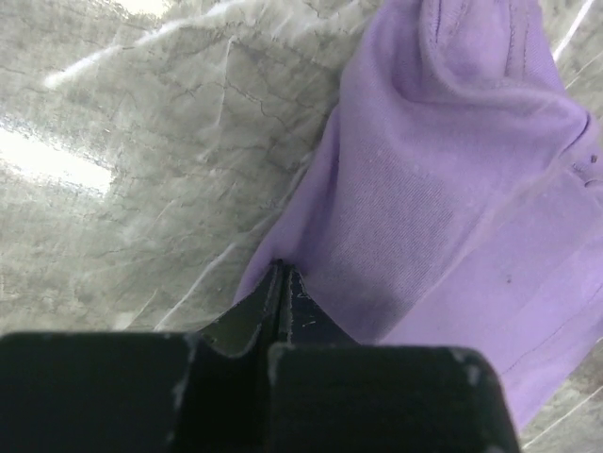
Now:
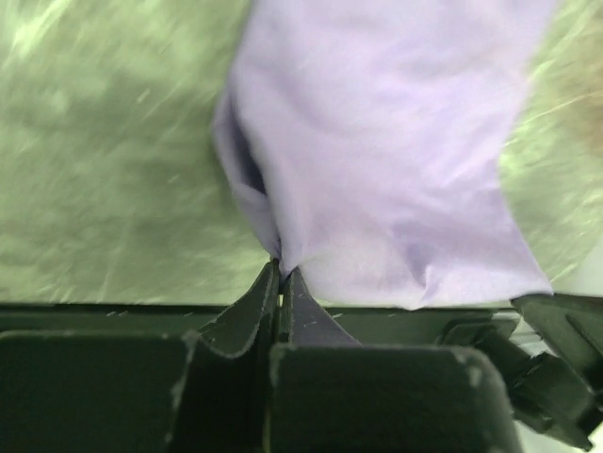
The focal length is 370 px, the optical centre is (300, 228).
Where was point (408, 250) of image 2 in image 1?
out of view
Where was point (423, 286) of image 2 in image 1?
out of view
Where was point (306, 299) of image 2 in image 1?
on the gripper
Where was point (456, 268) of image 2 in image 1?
out of view
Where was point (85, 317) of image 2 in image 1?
out of view
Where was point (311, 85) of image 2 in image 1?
out of view
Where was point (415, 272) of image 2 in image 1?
out of view
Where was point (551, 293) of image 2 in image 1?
out of view
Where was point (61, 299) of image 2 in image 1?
out of view
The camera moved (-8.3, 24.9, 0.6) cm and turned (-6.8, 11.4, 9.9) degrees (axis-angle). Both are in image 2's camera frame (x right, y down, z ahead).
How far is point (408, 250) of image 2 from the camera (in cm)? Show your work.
Match in image 1: out of view, so can't triangulate
Depth by eye ≈ 27.4 cm
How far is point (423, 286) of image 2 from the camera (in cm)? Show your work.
Match in image 1: out of view, so can't triangulate
Depth by eye ≈ 26.0 cm
